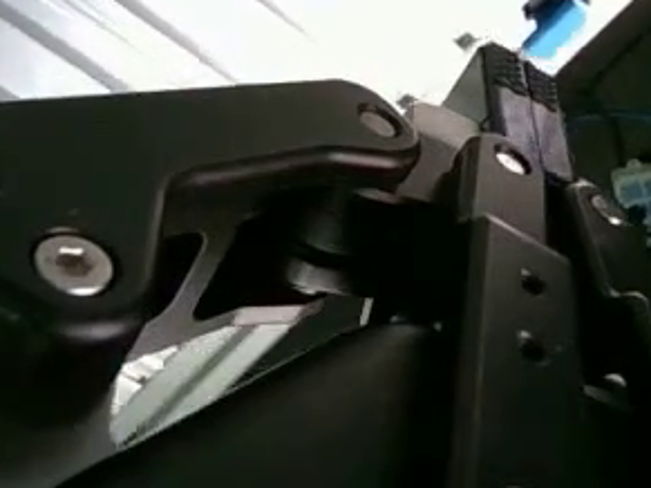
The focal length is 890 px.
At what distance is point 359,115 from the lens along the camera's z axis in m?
0.11

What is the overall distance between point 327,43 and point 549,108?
24.6cm

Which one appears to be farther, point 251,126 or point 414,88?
point 414,88

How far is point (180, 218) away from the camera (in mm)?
92

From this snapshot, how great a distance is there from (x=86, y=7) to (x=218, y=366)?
8.44 inches

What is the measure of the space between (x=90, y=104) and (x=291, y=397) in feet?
0.12

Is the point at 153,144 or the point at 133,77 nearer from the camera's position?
the point at 153,144

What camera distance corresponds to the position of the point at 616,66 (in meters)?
1.23

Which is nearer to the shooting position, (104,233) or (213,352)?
(104,233)

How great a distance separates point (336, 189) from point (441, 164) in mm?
21

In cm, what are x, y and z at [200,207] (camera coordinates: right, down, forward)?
(-1.3, -0.4, 9.4)

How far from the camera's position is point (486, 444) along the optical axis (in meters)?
0.07

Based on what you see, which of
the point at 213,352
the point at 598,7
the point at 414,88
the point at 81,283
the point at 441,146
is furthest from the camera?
the point at 213,352

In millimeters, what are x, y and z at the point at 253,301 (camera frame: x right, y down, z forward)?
(-8, 7, 110)

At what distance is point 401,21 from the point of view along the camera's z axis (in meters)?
0.37

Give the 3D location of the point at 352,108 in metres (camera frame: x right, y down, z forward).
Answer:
(0.004, -0.017, 0.113)

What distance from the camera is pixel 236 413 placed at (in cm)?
7.5

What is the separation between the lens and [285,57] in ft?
1.28

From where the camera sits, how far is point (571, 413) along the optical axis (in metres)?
0.08

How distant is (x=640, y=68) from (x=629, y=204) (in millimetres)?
232

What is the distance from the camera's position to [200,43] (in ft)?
1.28

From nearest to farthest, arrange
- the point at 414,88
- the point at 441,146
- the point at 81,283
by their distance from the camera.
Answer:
1. the point at 81,283
2. the point at 441,146
3. the point at 414,88
